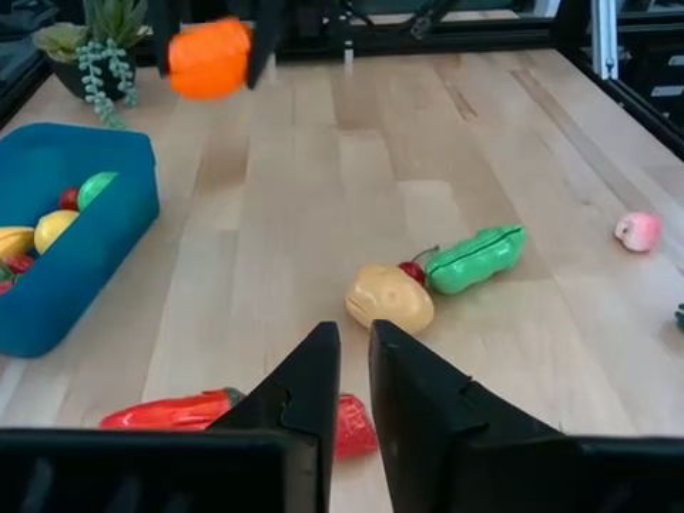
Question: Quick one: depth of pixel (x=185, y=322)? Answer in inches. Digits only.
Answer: 12.1

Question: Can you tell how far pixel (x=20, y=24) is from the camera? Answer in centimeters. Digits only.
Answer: 263.0

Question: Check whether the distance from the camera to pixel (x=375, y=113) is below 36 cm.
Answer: Nope

